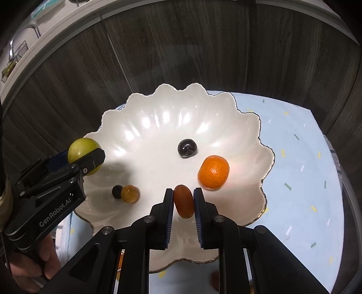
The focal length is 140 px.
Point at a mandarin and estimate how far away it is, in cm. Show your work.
Location: (214, 172)
Edge pixels: (200, 166), (227, 179)
Size in the image = sqrt((227 - 200)**2 + (179 - 166)**2) = 30 px
True size ~ 3.7 cm
Distance from the camera = focal length * true size / size in the image = 140 * 3.7 / 30 = 17.3 cm
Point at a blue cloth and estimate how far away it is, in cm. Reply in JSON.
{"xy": [294, 170], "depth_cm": 18.2}
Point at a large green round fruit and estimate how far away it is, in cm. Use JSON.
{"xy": [83, 149], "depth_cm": 12.7}
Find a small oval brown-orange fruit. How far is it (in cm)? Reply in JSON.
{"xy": [184, 201], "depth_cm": 11.1}
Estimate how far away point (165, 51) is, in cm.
31.3
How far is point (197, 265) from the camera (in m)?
0.142
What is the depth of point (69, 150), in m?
0.127
